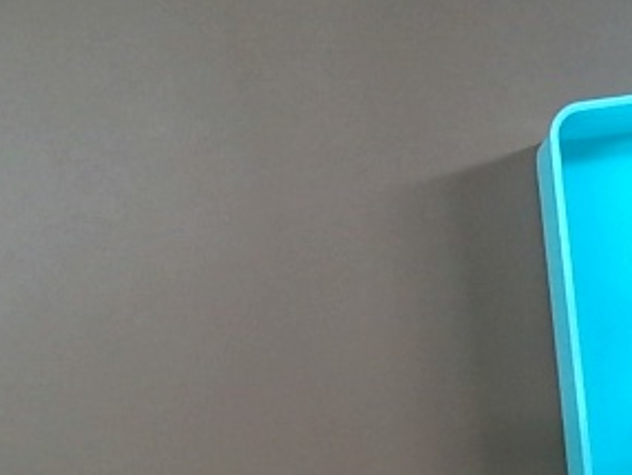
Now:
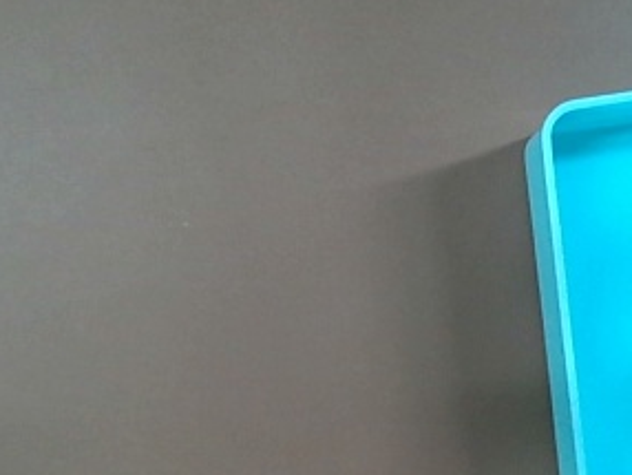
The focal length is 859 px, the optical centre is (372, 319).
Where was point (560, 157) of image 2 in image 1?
[567, 162]
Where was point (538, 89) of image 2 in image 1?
[548, 98]
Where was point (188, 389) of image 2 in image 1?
[222, 373]
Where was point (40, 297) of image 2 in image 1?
[89, 285]
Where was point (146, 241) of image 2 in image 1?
[188, 235]
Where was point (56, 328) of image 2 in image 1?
[102, 314]
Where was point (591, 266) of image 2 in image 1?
[596, 263]
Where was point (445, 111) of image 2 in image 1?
[463, 120]
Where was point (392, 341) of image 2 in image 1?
[411, 331]
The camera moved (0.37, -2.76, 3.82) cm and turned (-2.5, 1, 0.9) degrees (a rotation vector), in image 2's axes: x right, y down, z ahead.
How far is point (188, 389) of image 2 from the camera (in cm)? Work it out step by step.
In image 1: (222, 373)
Lens distortion: small
Corrected for the turn = (222, 373) rotated by (2.5, -1, -0.9) degrees = (207, 338)
Shift in y = 338 - 389 = -51 px
Pixels from centre = 338 - 319 = 19 px
Depth = (focal length * move down - pixels from centre * move ahead) / shift = (859 * (-2.76) - 19 * 3.82) / (-51) = (-2370.84 - 72.58) / (-51) = -2443.42 / (-51) = 47.9 cm
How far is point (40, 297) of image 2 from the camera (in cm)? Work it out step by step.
In image 1: (89, 285)
Lens distortion: small
Corrected for the turn = (89, 285) rotated by (2.5, -1, -0.9) degrees = (71, 252)
Shift in y = 252 - 297 = -45 px
Pixels from centre = 252 - 319 = -67 px
Depth = (focal length * move down - pixels from centre * move ahead) / shift = (859 * (-2.76) - (-67) * 3.82) / (-45) = (-2370.84 - (-255.94)) / (-45) = -2114.9 / (-45) = 47.0 cm
